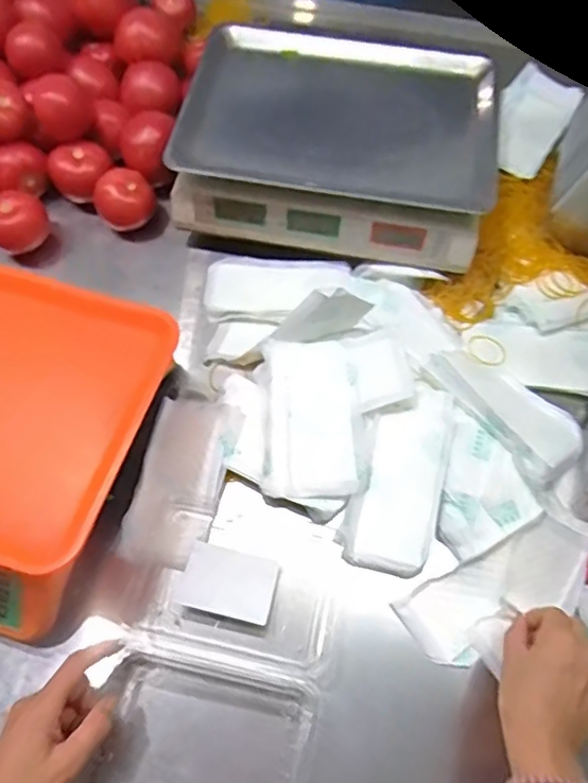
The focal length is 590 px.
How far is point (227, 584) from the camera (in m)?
0.521
